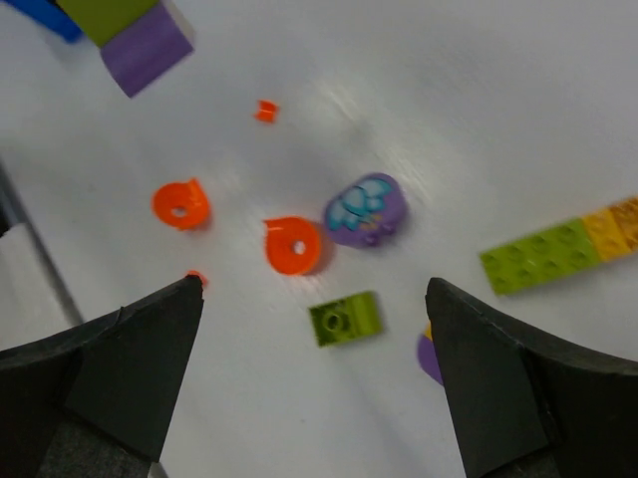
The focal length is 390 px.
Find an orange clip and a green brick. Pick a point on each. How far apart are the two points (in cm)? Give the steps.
Orange clip: at (291, 233), depth ≈ 31.8 cm
Green brick: at (550, 254), depth ≈ 24.1 cm
Gap across the image ≈ 16.8 cm
Depth gap = 31.8 - 24.1 = 7.7 cm
Distance = sqrt(gap across the image^2 + depth gap^2) = sqrt(16.8^2 + 7.7^2) = 18.5 cm
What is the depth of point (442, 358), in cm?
12.9
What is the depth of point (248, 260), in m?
0.339
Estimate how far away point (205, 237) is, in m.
0.354
